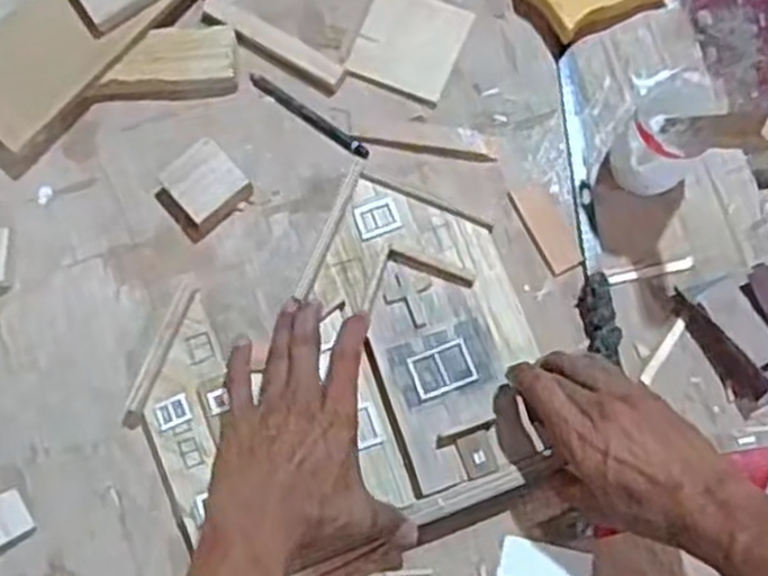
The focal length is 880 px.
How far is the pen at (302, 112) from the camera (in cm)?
67.3
